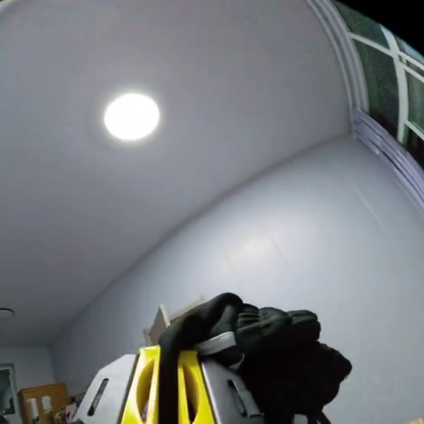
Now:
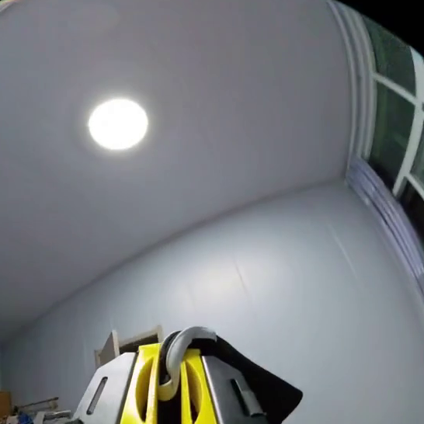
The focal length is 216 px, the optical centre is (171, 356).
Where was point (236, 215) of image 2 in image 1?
[258, 181]
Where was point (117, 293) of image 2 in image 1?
[156, 274]
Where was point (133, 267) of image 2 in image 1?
[167, 246]
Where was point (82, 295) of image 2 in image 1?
[121, 282]
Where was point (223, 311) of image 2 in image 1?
[263, 273]
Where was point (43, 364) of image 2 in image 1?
[92, 354]
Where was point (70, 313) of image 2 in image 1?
[111, 301]
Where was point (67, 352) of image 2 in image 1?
[114, 338]
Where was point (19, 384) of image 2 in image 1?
[69, 377]
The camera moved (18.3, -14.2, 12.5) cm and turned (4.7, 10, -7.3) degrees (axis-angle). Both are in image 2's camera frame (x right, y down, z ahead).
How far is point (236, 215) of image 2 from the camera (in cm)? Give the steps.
Same point in image 1: (258, 181)
Lens distortion: too large to triangulate
Depth by eye ≈ 277.4 cm
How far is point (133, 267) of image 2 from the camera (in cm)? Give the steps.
Same point in image 1: (167, 246)
Lens distortion: too large to triangulate
Depth by eye ≈ 353.9 cm
